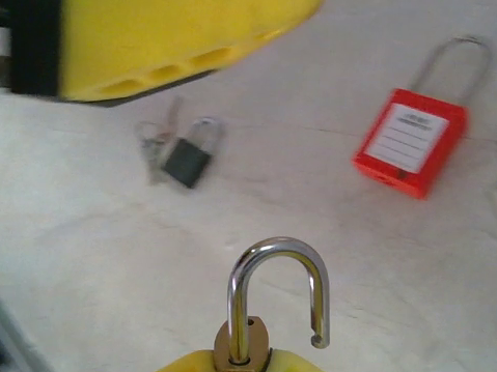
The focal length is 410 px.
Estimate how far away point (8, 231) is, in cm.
39.8
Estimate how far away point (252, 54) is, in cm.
29.3
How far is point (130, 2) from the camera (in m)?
0.087
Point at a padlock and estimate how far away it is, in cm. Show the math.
Position in the image: (413, 138)
Endpoints: (396, 90), (464, 131)
Apparent size = √((464 − 396)² + (131 − 90)²) = 79 px
Physical size ≈ 3.9 cm
Depth = focal length × physical size ÷ apparent size = 410 × 3.9 ÷ 79 = 20.2 cm
